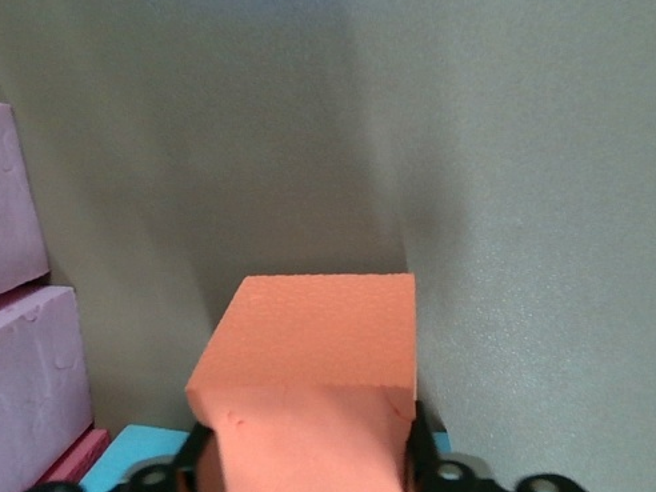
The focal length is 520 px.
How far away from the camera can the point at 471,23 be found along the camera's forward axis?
15.8 cm

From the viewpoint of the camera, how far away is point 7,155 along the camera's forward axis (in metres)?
0.18

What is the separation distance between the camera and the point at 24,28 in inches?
6.97

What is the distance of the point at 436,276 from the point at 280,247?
0.06 meters

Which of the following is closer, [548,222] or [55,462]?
[548,222]

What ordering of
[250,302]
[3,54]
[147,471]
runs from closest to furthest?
[147,471]
[250,302]
[3,54]

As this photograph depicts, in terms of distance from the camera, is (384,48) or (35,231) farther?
(35,231)

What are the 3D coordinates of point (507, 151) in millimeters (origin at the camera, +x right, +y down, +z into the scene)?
(59, -31, 167)

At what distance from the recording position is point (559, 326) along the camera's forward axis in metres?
0.18

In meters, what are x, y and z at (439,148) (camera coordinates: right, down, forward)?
(0.037, -0.032, 0.170)

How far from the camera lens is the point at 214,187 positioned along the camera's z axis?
18.3 centimetres

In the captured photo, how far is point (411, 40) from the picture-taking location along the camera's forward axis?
0.16m

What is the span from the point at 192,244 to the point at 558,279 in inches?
5.13

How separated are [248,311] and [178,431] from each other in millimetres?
90

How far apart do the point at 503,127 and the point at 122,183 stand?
0.13 m

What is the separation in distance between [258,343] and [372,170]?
7.2 centimetres

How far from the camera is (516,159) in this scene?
16.7cm

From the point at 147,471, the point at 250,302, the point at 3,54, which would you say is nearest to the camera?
the point at 147,471

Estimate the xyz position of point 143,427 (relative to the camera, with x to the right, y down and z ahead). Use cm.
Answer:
(-7.5, 7.4, 21.3)

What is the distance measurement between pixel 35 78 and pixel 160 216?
0.06 meters

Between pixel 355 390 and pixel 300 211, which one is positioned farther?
pixel 300 211

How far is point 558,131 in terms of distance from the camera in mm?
163

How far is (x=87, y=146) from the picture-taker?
18.5 cm
